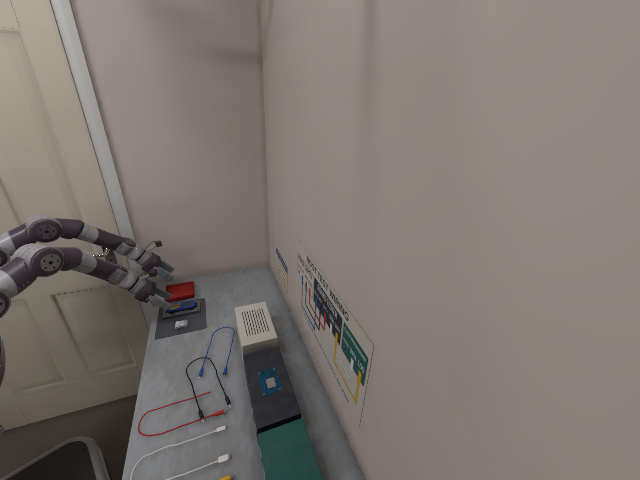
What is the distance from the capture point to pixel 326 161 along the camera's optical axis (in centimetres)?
73.8

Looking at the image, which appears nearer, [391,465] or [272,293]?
[391,465]

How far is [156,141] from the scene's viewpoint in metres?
1.228

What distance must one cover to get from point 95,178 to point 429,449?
1.492 m

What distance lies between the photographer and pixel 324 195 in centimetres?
78.0

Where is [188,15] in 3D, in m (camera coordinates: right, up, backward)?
(-0.508, 0.868, -1.091)

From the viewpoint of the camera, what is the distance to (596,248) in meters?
0.239

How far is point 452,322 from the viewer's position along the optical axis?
401mm

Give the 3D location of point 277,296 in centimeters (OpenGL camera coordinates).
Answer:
(-21.6, -28.7, -143.4)

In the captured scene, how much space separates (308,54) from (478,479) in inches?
37.19

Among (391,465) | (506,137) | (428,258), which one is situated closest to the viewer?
(506,137)

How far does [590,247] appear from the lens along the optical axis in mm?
243

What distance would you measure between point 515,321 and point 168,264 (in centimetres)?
143.3

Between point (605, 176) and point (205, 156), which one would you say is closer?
point (605, 176)

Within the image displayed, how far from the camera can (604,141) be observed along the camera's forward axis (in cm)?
22.6

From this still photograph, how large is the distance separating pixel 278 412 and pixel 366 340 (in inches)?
15.63

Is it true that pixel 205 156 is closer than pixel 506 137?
No

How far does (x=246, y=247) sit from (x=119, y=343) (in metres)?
0.885

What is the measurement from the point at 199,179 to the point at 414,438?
1305 millimetres

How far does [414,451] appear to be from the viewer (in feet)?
1.739

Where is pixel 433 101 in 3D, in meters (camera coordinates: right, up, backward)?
(0.154, 0.188, -0.382)

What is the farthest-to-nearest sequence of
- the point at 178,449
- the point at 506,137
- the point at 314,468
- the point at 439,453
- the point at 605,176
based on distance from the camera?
the point at 178,449 → the point at 314,468 → the point at 439,453 → the point at 506,137 → the point at 605,176

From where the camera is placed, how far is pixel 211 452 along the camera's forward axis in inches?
31.34
